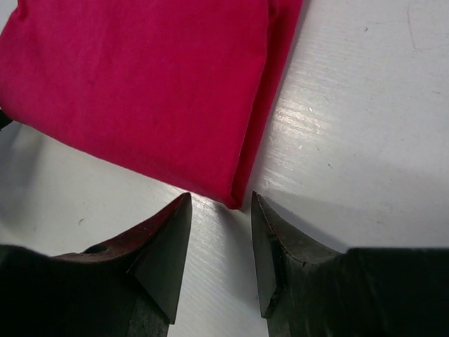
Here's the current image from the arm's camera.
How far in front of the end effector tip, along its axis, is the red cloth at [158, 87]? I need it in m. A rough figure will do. Approximately 0.06 meters.
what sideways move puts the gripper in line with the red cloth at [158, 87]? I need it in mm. I'd say 37 millimeters left.
